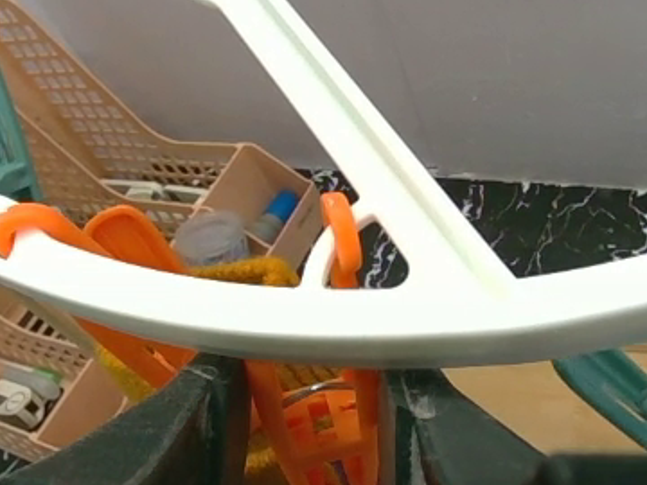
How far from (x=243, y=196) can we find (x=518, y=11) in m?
0.30

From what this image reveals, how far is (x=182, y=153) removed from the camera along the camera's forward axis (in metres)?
0.80

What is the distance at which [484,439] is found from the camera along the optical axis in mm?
88

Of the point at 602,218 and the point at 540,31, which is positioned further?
the point at 602,218

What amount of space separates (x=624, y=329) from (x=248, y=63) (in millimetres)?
685

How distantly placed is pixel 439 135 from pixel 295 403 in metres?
0.60

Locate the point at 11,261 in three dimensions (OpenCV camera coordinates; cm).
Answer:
(-5.0, 0.3, 12.8)

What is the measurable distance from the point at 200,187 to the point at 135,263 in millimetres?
671

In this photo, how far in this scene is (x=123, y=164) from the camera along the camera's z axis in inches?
33.25

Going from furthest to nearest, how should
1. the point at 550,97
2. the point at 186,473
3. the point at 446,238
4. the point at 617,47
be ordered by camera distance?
the point at 550,97 → the point at 617,47 → the point at 446,238 → the point at 186,473

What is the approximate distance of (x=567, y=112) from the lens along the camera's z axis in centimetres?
62.3

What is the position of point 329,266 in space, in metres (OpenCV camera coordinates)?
(0.001, 0.004, 0.131)

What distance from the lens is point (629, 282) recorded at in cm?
11.1

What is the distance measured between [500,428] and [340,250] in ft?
0.16

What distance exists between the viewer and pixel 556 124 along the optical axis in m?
0.64

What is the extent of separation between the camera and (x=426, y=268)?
0.12 m

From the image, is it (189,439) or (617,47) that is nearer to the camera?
(189,439)

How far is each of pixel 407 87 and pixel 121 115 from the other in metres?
0.30

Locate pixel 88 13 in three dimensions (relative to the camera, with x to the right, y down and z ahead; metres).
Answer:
(-0.243, -0.238, 0.819)

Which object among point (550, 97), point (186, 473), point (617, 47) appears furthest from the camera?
point (550, 97)

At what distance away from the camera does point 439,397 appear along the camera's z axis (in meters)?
0.10

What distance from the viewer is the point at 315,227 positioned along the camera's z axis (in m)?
0.76

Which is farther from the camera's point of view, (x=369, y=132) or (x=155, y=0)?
(x=155, y=0)
